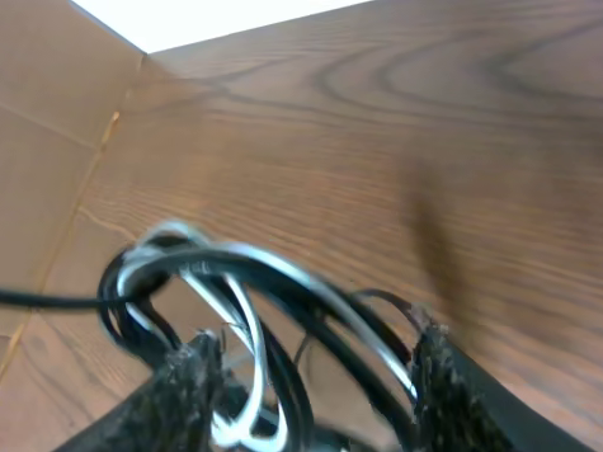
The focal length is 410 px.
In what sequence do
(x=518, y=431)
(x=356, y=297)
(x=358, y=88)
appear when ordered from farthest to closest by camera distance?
(x=358, y=88), (x=356, y=297), (x=518, y=431)

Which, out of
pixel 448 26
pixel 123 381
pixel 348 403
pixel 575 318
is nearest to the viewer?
pixel 575 318

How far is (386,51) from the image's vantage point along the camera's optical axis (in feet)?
1.39

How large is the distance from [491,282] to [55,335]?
2.245 ft

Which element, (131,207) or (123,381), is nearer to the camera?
(123,381)

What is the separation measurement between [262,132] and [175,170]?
17.4 cm

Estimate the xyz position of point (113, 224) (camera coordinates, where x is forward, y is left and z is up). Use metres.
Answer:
(0.677, 0.308, 0.003)

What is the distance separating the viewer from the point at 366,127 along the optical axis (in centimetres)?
40.8

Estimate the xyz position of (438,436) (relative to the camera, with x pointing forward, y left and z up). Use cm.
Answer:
(7.8, -2.6, -4.0)

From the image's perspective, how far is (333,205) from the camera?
15.79 inches

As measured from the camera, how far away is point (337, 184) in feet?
1.33

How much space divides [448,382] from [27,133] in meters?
0.85

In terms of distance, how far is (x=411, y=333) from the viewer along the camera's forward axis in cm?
31.1

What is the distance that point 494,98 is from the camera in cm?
33.2

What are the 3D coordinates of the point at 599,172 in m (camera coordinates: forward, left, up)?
(0.268, -0.197, 0.036)

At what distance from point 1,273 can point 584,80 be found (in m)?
0.88

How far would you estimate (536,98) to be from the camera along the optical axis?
31.0 cm

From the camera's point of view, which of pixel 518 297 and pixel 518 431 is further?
pixel 518 297

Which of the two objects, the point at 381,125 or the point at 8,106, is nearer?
the point at 381,125

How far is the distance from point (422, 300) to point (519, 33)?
235 mm

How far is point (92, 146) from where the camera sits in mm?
803

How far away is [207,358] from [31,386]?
0.77 m

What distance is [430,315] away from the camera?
0.31m
